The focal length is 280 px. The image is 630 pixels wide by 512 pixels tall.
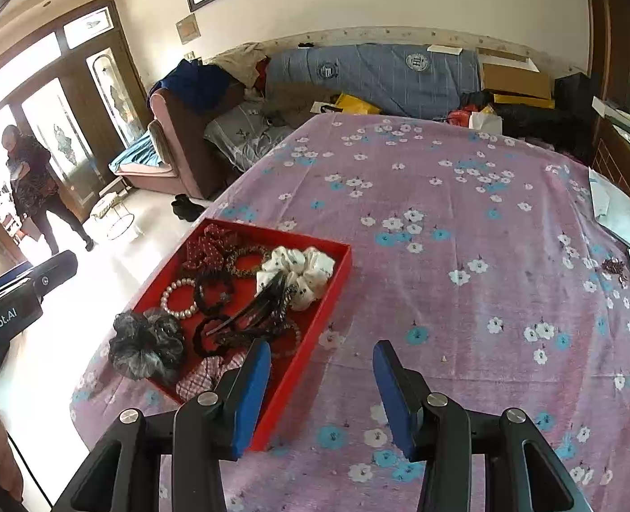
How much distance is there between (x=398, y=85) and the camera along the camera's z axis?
1.310 metres

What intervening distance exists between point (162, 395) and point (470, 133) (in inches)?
29.51

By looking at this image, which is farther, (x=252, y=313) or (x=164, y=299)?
(x=164, y=299)

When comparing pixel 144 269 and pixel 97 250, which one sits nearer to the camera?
pixel 144 269

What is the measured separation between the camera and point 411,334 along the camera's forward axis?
0.863 ft

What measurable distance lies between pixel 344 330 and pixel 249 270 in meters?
0.143

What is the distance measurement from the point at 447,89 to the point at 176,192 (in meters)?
2.104

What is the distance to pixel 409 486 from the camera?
0.163 m

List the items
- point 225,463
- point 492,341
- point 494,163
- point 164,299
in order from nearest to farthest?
point 225,463 → point 492,341 → point 164,299 → point 494,163

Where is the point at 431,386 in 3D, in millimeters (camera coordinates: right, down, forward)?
(110, 121, 223)

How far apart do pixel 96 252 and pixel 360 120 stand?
250.9cm

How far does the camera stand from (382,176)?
17.95 inches

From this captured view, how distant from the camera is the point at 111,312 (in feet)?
4.668

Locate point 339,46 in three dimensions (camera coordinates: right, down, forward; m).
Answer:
(0.153, -1.384, 1.428)

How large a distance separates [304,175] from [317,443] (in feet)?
1.403

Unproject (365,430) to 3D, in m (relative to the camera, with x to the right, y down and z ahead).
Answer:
(0.044, 0.155, 0.208)

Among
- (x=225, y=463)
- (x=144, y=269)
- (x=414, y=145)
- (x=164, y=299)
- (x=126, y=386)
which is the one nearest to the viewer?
(x=225, y=463)

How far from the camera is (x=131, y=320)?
0.846 ft

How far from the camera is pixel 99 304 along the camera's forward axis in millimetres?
1507

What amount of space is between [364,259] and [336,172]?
0.698 ft

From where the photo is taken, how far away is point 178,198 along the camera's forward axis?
1.798 m

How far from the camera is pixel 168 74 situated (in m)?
1.314

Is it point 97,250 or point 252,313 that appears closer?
point 252,313
